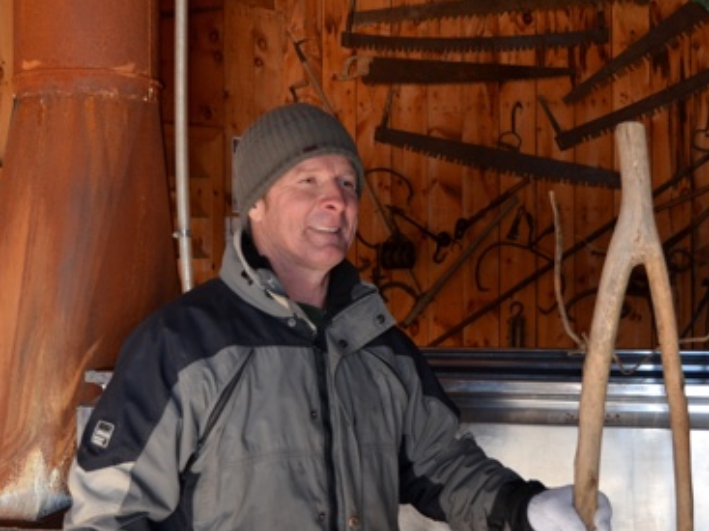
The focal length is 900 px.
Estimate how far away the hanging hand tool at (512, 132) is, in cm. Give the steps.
Edges: (516, 101), (511, 150)
Physical size across the view ~ 25.5 cm
Size in the image = sqrt((516 - 511)**2 + (150 - 101)**2) = 49 px
Depth = focal length * physical size / size in the image = 900 * 25.5 / 49 = 468.4 cm
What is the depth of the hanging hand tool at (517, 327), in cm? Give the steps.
Edges: (516, 301), (516, 348)
Physical size across the view ~ 24.1 cm
Size in the image = 348 - 301 = 47 px
Depth = focal length * physical size / size in the image = 900 * 24.1 / 47 = 461.5 cm
